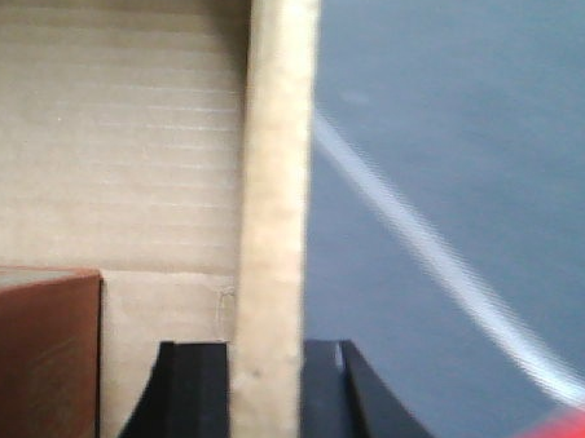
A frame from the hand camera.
**I need to know: is the point at [479, 340] over 800mm from the camera?**
no

**Please identify which of the point at [427, 361] and the point at [93, 220] is nearest the camera. Reply in plain English.**
The nearer one is the point at [93, 220].

**What is the distance between the camera and the point at [422, 350], in mm? No need to be exact. Reply in plain English.**
It's roughly 552mm from the lens.

**Which is closer: the point at [30, 88], the point at [267, 49]? Reply in plain English.**
It's the point at [267, 49].

